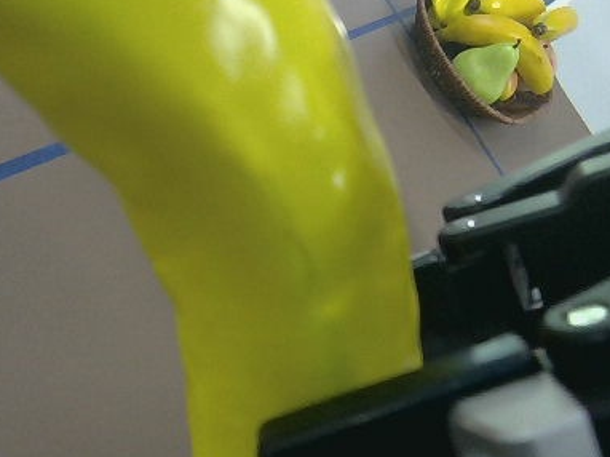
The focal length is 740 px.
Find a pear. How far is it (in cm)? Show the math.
Position in the image: (484, 66)
Edge pixels: (486, 46), (491, 103)
Apparent size = sqrt((491 - 486)**2 + (103 - 46)**2) = 57 px
Physical size ~ 7.0 cm
Distance = focal length * physical size / apparent size = 740 * 7.0 / 57 = 90.9 cm
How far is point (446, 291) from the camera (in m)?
0.141
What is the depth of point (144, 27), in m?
0.097
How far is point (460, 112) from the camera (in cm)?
95.7
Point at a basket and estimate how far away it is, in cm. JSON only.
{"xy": [522, 106], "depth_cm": 101.7}
